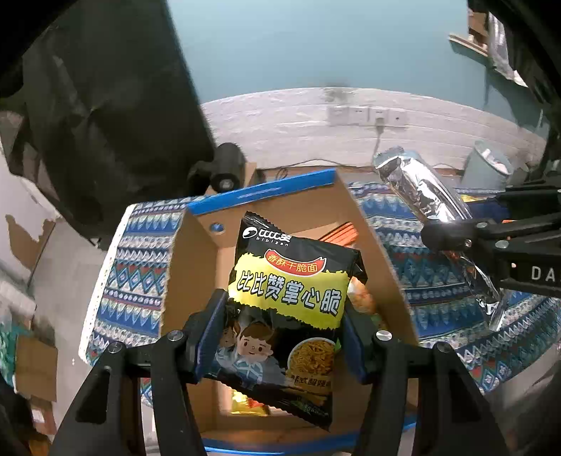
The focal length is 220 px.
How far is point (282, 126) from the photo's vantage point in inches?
32.51

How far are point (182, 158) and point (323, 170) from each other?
580 millimetres

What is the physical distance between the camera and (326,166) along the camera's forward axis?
97.8 centimetres

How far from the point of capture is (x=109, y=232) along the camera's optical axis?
60.9cm

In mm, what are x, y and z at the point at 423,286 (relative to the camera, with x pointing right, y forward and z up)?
(211, 262, -84)

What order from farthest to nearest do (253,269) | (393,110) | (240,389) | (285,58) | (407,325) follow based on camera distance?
(393,110) → (285,58) → (407,325) → (253,269) → (240,389)

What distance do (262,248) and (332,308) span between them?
0.050 metres

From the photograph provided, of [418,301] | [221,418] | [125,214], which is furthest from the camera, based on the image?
[125,214]

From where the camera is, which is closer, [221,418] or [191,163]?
[221,418]

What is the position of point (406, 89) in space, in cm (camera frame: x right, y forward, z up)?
(49.1, 61.4, 54.5)

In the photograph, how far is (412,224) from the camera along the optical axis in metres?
0.330

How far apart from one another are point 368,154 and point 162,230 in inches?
34.48

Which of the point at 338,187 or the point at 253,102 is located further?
the point at 253,102

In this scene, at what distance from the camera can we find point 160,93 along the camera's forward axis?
49.6 centimetres

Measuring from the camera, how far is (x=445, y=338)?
8.26 inches

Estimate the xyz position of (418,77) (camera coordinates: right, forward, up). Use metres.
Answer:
(0.531, 0.560, 0.584)

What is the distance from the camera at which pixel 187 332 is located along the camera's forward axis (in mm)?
75

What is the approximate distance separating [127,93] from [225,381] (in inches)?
24.59

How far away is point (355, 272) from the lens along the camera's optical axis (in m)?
0.110

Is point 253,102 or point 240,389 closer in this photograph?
point 240,389

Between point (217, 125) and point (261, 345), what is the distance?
92.4cm

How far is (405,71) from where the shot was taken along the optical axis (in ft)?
1.828

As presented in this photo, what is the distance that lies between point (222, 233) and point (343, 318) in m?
0.287
